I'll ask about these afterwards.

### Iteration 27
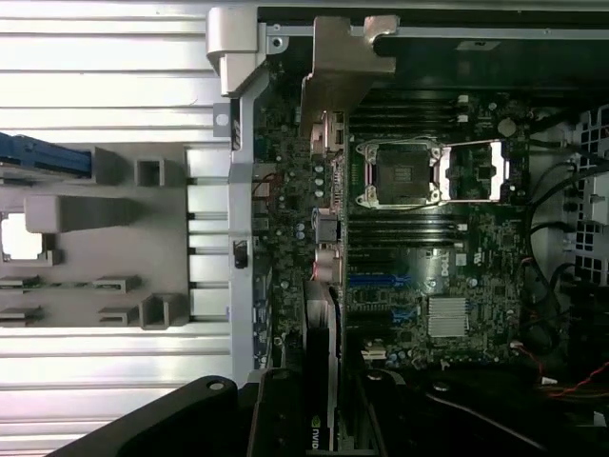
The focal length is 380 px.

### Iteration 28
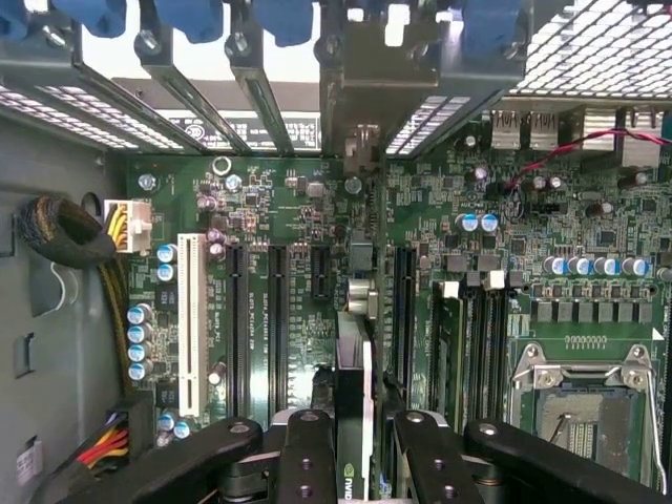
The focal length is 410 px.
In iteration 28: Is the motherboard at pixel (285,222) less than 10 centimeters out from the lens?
no
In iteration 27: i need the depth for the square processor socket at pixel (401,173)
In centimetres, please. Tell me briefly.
Approximately 41.0 centimeters.
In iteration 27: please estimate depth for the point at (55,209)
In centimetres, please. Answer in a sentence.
It's 28.1 centimeters away.
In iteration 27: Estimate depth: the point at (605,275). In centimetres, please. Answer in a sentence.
It's roughly 38.8 centimeters from the lens.
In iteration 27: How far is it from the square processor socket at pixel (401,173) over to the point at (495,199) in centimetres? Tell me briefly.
Somewhere around 9.8 centimeters.
